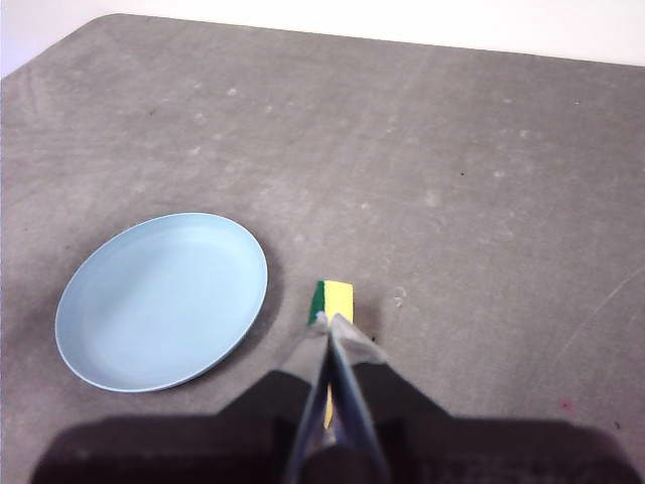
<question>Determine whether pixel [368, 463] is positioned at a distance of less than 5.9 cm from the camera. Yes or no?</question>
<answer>no</answer>
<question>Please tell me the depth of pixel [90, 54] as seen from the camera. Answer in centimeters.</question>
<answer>Relative to the camera, pixel [90, 54] sits at a depth of 81.5 cm.</answer>
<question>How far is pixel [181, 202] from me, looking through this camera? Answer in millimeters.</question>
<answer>The estimated depth of pixel [181, 202] from the camera is 545 mm.</answer>
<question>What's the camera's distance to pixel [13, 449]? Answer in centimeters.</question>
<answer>Pixel [13, 449] has a depth from the camera of 37.1 cm.</answer>
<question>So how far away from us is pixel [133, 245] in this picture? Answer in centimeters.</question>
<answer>From where the picture was taken, pixel [133, 245] is about 48.7 cm away.</answer>
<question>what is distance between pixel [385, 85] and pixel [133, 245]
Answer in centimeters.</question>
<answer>Taking depth into account, pixel [385, 85] and pixel [133, 245] are 41.4 cm apart.</answer>
